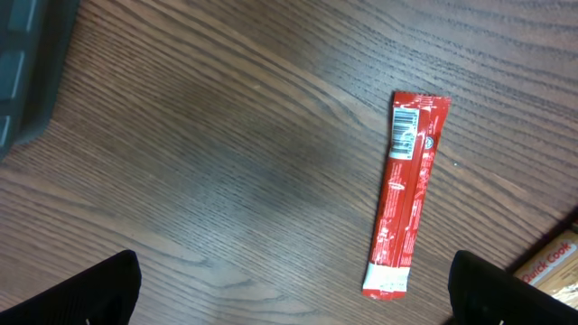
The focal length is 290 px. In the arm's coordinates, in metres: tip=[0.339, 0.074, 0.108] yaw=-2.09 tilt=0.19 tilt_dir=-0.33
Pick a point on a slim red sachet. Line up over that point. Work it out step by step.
Slim red sachet: at (420, 109)
Spot straight below the gripper: (295, 166)
Error right in the picture ≈ 0.080 m
Error up in the picture ≈ 0.042 m
Picture right, in the arm's axes = (cos(yaw), sin(yaw)) = (cos(-2.09), sin(-2.09)) = (-0.496, -0.868)
Picture up, in the arm's axes = (-sin(yaw), cos(yaw)) = (0.868, -0.496)
Move = error right * picture right + error up * picture up = 0.080 * (-0.496, -0.868) + 0.042 * (0.868, -0.496) = (-0.003, -0.090) m
Goal = tip + move = (0.339, 0.074) + (-0.003, -0.090) = (0.336, -0.016) m
Distance to move = sqrt((-0.003)^2 + (-0.090)^2) = 0.090 m
Lined up to begin with (within 0.02 m)? 0.090 >= 0.02, so no
